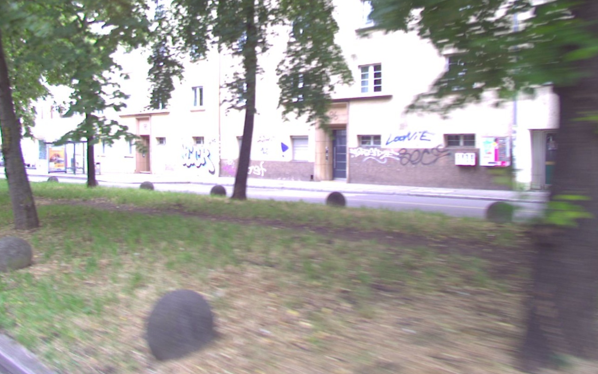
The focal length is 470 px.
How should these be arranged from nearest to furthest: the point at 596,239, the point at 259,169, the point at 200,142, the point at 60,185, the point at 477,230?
the point at 596,239 → the point at 477,230 → the point at 60,185 → the point at 259,169 → the point at 200,142

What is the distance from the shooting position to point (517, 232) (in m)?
6.47

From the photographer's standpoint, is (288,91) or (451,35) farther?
(288,91)

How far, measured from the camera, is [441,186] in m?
18.6

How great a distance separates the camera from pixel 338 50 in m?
9.07

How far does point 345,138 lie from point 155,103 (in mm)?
13085

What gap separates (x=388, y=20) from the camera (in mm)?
3101

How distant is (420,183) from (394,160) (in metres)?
1.46

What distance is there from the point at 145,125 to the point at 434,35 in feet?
97.8

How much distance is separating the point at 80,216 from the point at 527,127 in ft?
48.0

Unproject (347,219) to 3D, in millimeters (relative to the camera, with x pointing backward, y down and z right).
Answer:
(-7648, 500, 787)

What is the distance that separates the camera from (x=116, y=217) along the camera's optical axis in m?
8.30

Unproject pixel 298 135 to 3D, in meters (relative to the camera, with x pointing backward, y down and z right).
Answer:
(-23.23, -2.51, -0.03)

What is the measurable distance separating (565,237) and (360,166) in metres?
14.8

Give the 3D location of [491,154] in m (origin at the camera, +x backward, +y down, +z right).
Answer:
(-16.92, -1.17, 6.91)

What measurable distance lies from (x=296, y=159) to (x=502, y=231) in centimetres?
1726

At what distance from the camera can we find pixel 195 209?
368 inches

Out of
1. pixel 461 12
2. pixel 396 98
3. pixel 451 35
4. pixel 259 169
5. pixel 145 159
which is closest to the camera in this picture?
pixel 461 12

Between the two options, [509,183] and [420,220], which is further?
[509,183]

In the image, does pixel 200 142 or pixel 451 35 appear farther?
pixel 200 142

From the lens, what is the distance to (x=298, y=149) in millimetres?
23432

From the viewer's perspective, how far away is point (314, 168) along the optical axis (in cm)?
2246

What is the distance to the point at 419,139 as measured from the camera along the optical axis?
19049 mm
